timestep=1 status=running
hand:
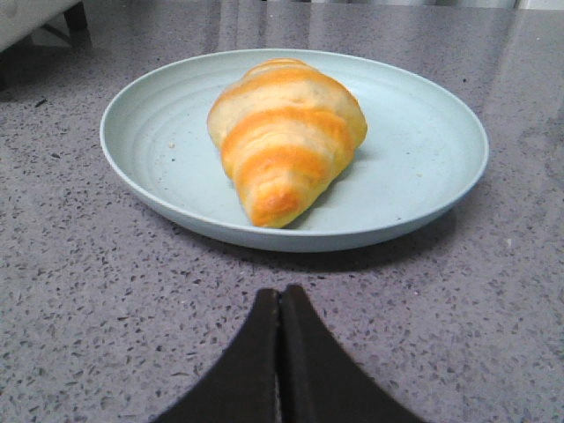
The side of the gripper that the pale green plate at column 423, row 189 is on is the right.
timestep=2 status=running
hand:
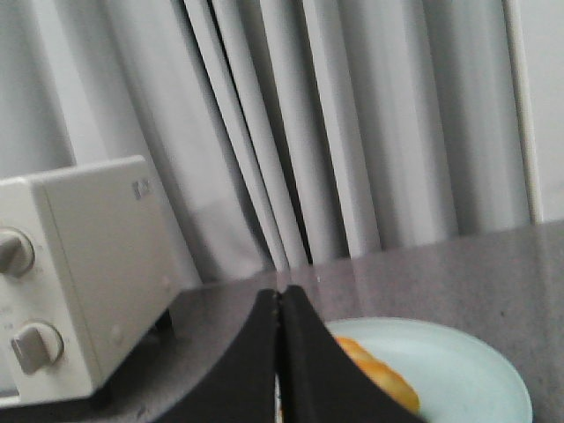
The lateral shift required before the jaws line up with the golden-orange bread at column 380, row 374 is 2 in right.
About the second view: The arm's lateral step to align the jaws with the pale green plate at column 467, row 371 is 5 in right.
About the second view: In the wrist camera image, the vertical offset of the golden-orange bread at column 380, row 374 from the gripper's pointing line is 4 in down.
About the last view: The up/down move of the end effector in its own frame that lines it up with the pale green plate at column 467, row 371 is 6 in down.
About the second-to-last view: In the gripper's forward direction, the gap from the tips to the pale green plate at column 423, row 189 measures 4 in.
